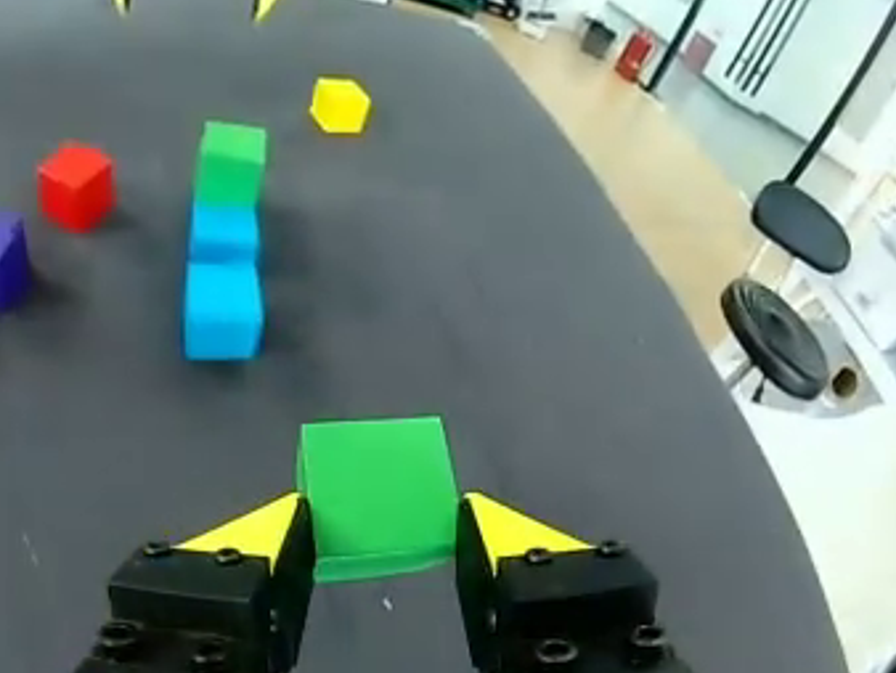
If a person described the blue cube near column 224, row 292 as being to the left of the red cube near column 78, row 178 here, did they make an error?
Yes.
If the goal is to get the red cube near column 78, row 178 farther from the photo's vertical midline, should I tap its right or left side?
Right.
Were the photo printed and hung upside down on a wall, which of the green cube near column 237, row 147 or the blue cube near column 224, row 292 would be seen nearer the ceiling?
The blue cube.
